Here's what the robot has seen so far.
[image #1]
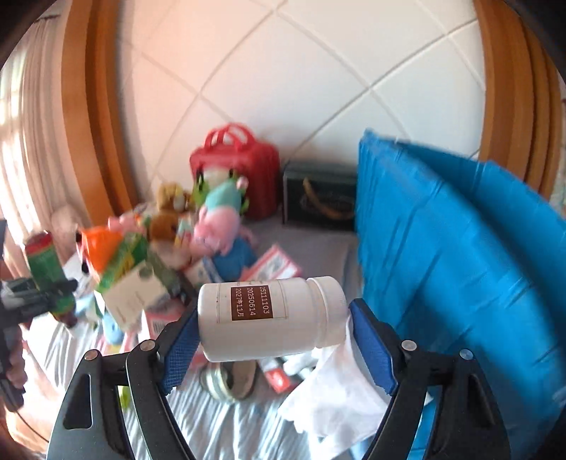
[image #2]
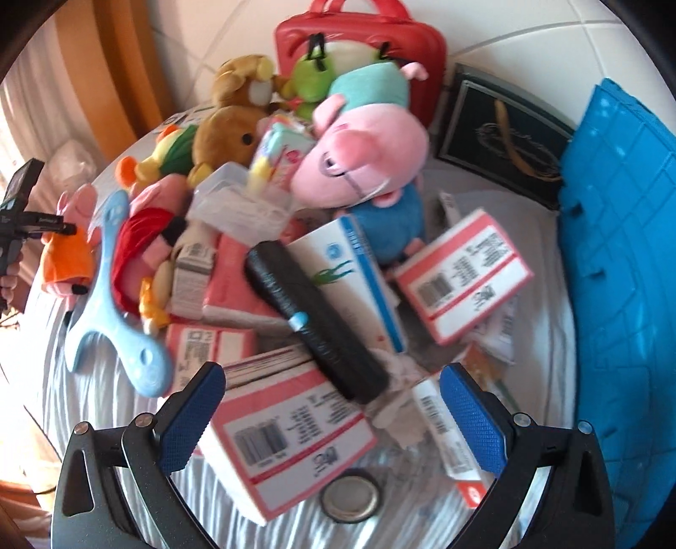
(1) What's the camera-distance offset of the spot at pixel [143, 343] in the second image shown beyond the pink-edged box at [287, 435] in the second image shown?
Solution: around 44 mm
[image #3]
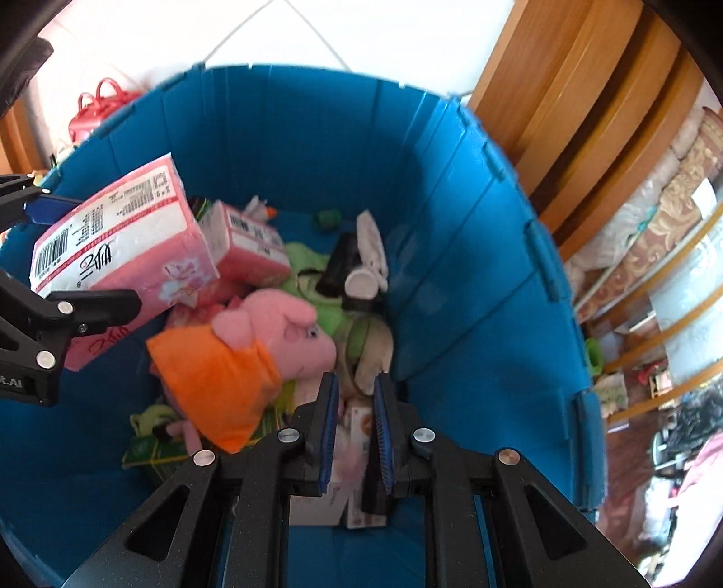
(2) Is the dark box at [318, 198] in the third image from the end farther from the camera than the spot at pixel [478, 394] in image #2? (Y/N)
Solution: Y
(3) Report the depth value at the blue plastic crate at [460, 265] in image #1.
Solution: around 92 mm
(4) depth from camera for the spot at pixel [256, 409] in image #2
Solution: around 141 mm
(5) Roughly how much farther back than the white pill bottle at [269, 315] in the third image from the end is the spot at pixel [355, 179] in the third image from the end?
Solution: around 427 mm
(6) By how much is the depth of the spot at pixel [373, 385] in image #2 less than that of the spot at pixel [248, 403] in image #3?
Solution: 47 mm
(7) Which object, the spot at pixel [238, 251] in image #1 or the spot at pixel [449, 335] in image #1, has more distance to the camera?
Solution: the spot at pixel [238, 251] in image #1
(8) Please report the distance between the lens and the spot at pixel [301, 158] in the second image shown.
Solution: around 220 mm
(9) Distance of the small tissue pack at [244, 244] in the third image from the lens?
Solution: around 294 mm
